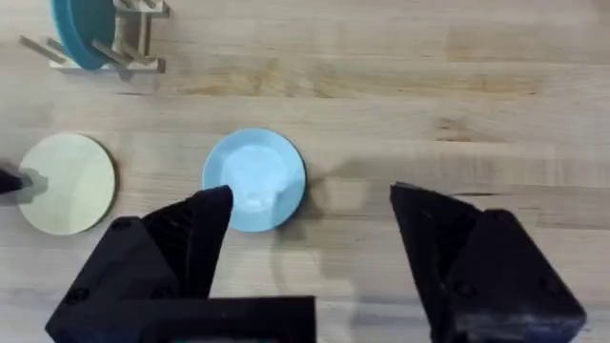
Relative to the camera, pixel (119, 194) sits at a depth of 39.8cm.
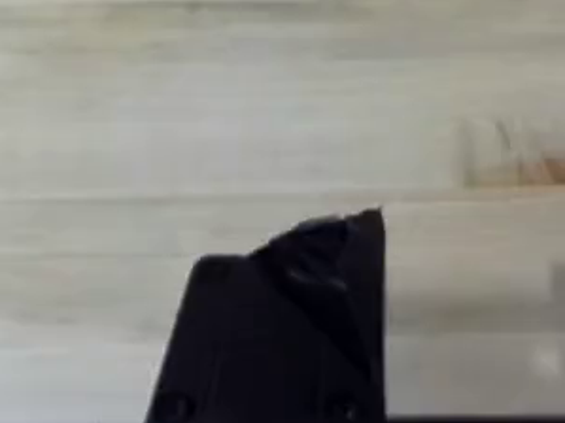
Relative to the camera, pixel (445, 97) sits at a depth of 43.7cm.
